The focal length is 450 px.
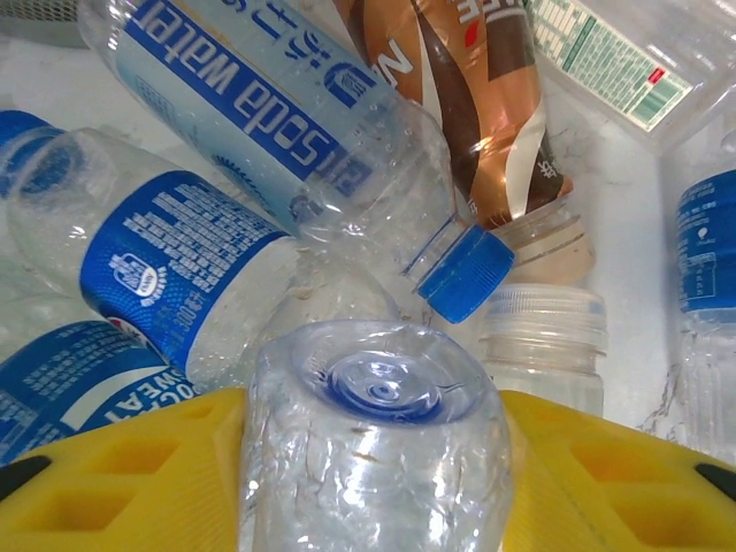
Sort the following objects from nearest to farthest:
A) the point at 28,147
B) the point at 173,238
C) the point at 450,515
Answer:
the point at 450,515
the point at 173,238
the point at 28,147

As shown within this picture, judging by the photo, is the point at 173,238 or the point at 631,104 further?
the point at 631,104

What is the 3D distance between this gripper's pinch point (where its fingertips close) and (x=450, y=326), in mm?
86

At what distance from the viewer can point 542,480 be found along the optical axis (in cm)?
7.1

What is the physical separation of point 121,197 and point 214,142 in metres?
0.032

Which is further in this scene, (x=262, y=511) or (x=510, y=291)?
(x=510, y=291)

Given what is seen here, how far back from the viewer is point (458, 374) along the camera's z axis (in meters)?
0.090

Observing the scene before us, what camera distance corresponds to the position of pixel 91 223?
0.133m

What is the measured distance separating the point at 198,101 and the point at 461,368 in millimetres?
108

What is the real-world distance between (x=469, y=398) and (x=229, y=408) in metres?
0.045

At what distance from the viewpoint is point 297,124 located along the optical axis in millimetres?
132

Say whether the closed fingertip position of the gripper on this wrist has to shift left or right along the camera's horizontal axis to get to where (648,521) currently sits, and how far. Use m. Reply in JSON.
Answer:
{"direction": "right", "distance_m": 0.034}

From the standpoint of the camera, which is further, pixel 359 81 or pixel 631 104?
pixel 631 104

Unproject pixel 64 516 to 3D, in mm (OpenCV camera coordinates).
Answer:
(-41, 33, 61)

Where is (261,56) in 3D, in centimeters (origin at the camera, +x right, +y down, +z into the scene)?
(-3.1, -6.5, 13.3)

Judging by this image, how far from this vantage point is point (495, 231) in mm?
153

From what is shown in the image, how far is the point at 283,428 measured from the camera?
0.076 metres

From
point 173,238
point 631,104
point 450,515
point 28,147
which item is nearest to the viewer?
point 450,515

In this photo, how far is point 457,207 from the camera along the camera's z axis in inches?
5.86

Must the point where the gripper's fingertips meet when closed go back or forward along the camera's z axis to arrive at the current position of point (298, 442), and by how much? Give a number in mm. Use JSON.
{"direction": "back", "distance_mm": 20}

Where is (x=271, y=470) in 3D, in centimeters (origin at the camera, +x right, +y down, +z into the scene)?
(-1.6, 3.4, 7.7)

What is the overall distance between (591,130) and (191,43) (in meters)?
0.161

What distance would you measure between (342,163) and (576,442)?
0.095 meters

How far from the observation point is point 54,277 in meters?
0.142

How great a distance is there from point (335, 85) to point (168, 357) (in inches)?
3.68

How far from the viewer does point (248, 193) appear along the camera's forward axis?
147 mm

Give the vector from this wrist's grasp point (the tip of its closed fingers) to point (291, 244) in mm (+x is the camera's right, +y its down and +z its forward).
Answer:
(-24, -39, 40)
